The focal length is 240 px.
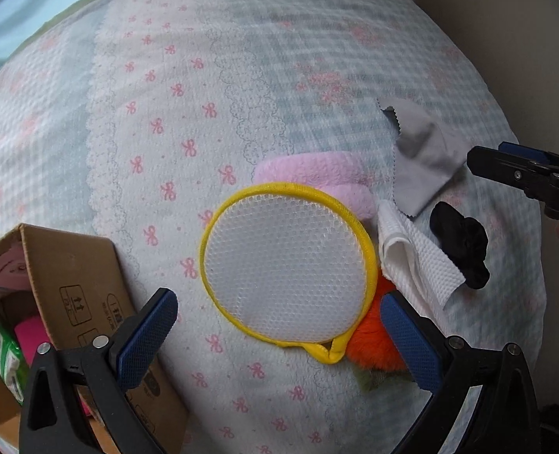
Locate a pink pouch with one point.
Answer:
(28, 331)

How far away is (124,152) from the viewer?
170mm

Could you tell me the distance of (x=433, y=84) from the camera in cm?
21.2

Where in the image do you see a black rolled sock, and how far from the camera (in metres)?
(462, 245), 0.159 metres

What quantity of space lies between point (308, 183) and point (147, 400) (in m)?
0.178

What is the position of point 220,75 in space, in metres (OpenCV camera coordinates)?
(-0.055, -0.138, 0.185)

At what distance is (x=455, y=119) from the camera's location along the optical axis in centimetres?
20.9

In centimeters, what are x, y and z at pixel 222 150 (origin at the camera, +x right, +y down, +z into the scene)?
(-4.5, -6.0, 17.9)

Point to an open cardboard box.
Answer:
[73,280]

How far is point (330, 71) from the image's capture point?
0.642 feet

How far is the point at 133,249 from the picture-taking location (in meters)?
0.166

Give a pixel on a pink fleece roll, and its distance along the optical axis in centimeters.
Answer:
(315, 175), 14.3 centimeters

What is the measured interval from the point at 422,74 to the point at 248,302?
311mm

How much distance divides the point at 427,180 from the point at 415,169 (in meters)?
0.016

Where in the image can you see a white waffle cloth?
[417, 253]

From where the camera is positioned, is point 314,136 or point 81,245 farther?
point 314,136

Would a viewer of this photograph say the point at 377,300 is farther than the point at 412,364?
Yes

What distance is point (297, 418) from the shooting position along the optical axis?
15.9cm

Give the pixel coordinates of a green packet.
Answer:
(9,354)

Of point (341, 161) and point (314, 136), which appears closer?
point (341, 161)

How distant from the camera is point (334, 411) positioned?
162 millimetres

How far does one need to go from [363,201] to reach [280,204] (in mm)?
59

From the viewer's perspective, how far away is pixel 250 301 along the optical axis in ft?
0.476
